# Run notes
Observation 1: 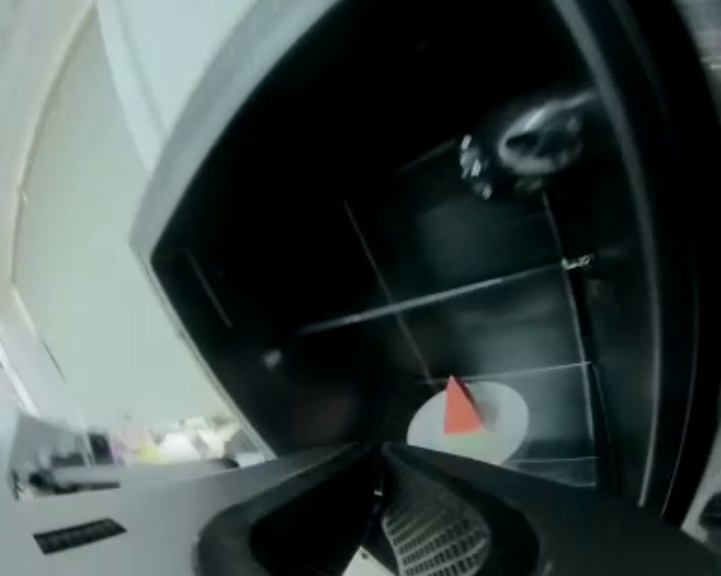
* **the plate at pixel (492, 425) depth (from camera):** 302 millimeters
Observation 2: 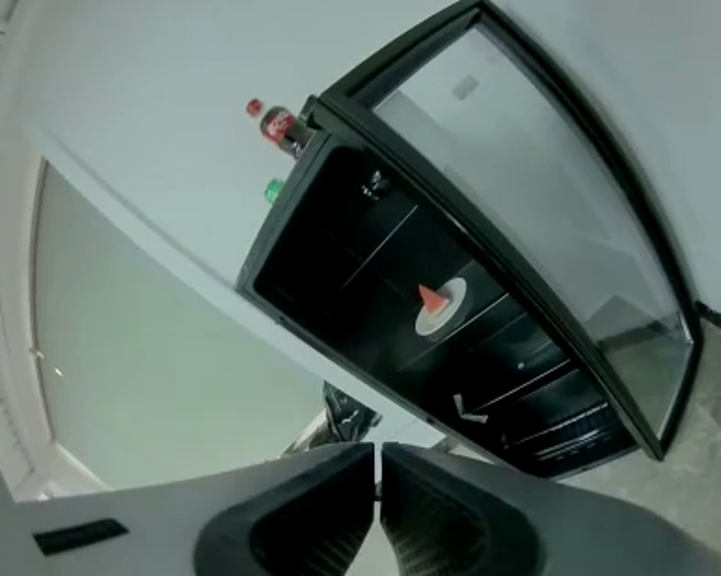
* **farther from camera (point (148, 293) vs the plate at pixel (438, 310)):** point (148, 293)
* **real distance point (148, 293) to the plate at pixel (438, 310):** 1307 millimeters
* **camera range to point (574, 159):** 436 millimeters
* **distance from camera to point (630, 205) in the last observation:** 440 millimeters
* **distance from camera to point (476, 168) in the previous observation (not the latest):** 131 millimeters
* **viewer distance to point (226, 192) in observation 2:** 841 millimeters
